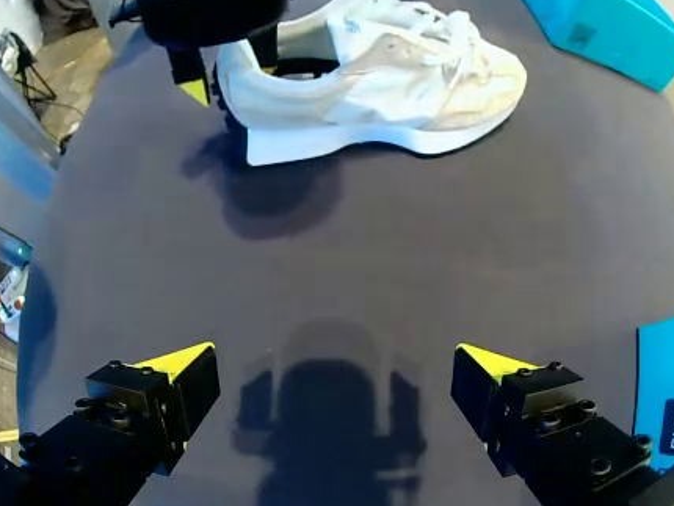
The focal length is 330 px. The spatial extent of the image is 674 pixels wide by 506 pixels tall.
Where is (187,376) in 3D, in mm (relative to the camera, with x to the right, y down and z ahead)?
(-42, 36, 82)

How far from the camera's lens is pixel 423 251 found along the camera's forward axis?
0.252m

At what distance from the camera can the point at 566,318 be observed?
0.234 metres

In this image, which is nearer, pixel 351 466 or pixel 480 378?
pixel 480 378

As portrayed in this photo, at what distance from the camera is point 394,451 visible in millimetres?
208

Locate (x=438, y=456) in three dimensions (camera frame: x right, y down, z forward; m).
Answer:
(0.075, 0.154, 0.206)

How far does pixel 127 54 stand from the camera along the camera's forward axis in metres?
0.333

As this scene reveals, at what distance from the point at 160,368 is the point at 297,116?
19.5 cm

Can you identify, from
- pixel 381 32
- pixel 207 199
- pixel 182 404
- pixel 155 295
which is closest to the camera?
pixel 182 404

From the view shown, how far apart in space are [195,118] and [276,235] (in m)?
0.160

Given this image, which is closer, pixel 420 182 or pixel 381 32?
pixel 381 32

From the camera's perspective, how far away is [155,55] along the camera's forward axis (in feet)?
1.073

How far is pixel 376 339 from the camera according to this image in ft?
0.764

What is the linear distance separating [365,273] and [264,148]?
128 millimetres

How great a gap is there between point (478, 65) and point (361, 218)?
0.538 feet

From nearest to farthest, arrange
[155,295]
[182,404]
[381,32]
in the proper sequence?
[182,404] → [381,32] → [155,295]

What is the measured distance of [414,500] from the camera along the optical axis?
19.5cm

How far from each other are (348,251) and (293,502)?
0.202m

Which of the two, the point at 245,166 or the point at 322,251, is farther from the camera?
the point at 245,166

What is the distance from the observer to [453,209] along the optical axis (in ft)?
0.863

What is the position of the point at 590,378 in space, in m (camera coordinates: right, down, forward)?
(0.227, 0.118, 0.217)

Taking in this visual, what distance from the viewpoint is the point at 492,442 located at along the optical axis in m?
0.074

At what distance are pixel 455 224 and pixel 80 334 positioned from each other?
1.134 feet
